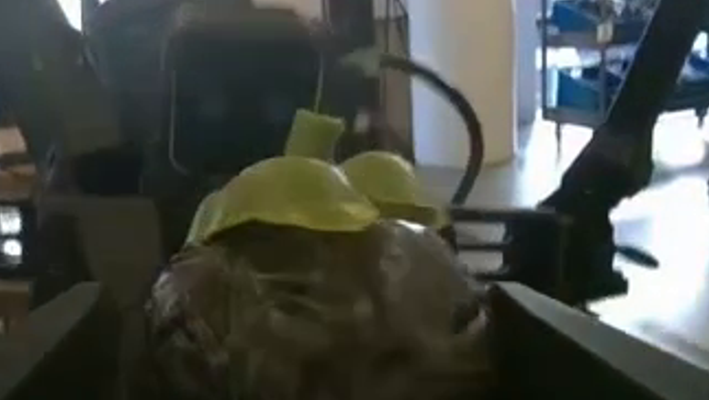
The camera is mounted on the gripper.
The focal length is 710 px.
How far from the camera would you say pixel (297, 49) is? around 8.1 inches
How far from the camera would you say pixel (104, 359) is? around 3.8 inches
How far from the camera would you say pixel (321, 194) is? around 4.1 inches
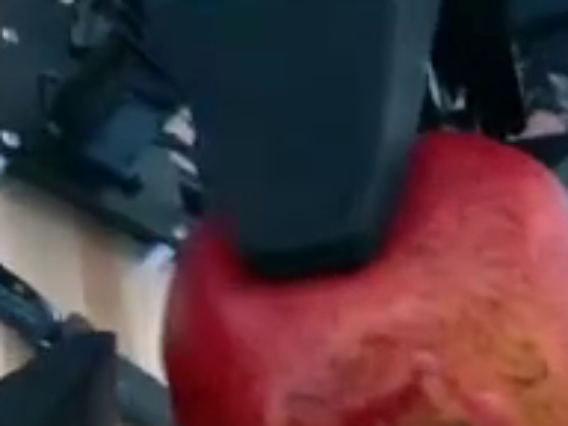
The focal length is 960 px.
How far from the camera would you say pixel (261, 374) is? around 3.4 inches
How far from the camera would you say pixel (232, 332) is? around 3.4 inches
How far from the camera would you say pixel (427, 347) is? around 3.3 inches
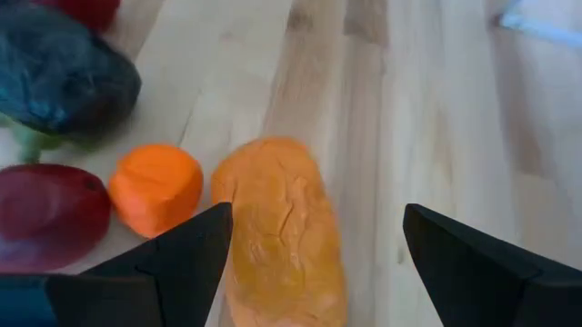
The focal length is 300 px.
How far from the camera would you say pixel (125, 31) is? around 7.6 inches
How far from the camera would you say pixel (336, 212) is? around 6.7 inches
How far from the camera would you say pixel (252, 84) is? around 7.7 inches
